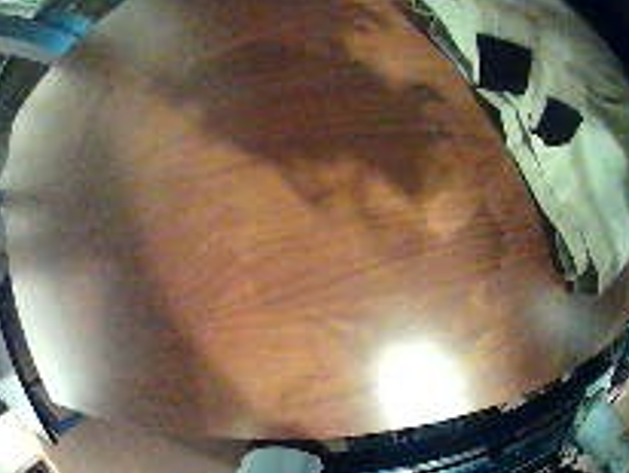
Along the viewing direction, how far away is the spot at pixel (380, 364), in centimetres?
13.8
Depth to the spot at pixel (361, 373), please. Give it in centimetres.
13.9
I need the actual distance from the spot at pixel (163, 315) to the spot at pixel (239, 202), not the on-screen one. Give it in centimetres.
10.9
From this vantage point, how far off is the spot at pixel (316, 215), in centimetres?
14.5
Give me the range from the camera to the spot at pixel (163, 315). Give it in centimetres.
15.0
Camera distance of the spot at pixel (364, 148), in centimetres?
14.5
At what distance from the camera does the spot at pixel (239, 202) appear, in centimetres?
14.9
